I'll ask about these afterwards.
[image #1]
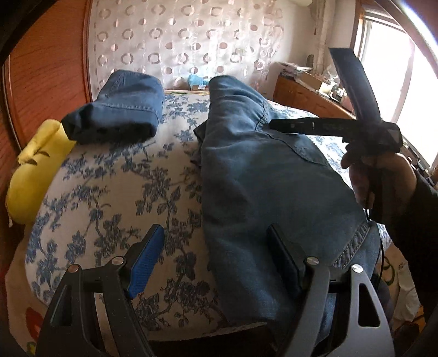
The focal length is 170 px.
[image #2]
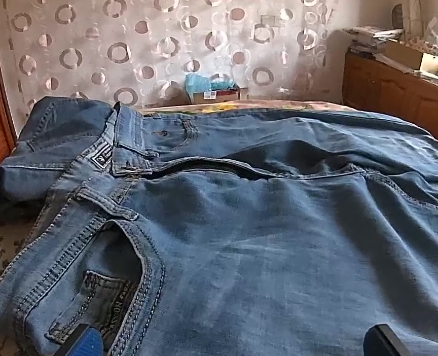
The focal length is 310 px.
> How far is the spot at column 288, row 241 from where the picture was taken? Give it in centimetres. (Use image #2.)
23.7 cm
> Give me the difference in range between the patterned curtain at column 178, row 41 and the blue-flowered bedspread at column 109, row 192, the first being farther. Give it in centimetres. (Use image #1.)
116.1 cm
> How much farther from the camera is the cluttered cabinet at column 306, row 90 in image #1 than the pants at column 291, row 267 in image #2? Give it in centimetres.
123.4 cm
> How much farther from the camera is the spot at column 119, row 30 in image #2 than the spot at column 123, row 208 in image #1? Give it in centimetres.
162.4 cm
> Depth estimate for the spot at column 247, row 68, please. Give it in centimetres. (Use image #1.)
167.6 cm
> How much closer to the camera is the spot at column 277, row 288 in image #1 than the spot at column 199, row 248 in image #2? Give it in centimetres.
14.4 cm
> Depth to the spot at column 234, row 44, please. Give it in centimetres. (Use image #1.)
144.5 cm
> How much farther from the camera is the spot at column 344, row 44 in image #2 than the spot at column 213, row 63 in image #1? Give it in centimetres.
40.0 cm
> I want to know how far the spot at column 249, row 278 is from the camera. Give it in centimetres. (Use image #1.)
9.2 cm
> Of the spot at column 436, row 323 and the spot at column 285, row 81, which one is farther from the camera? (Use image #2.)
The spot at column 285, row 81
